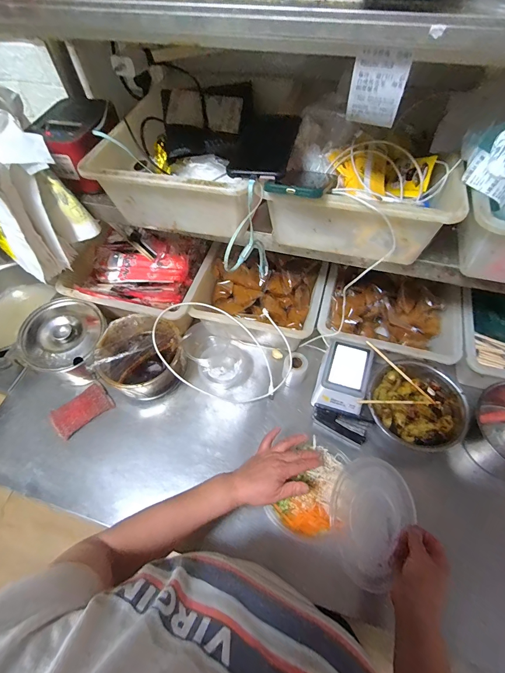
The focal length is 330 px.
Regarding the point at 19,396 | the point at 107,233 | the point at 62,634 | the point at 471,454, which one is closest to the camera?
the point at 62,634

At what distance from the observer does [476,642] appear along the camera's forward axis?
0.744m

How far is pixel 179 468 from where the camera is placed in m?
0.659

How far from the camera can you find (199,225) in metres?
0.563

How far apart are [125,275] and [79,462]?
16.62 inches

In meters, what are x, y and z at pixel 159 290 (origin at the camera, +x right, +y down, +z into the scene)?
(-0.215, -0.106, 0.766)

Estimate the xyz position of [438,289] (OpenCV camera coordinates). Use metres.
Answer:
(0.446, -0.112, 0.794)

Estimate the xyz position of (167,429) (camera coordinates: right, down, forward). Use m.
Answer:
(-0.182, 0.200, 0.712)

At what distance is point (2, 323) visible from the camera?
1.166 m

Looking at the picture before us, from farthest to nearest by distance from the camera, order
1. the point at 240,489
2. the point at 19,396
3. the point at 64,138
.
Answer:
the point at 19,396, the point at 64,138, the point at 240,489

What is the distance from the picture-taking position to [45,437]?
69.7cm

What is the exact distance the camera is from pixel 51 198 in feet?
2.051

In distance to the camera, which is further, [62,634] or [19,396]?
[19,396]

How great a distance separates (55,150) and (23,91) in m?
0.438

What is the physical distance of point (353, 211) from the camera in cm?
44.8

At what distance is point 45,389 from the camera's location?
0.740 m

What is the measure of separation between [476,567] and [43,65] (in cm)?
153.0

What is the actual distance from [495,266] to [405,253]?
0.121 metres

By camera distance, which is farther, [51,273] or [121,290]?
[121,290]

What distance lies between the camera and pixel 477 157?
430 millimetres

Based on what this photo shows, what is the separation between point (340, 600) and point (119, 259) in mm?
850

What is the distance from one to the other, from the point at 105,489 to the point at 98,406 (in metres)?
0.170

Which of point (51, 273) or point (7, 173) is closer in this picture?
point (7, 173)
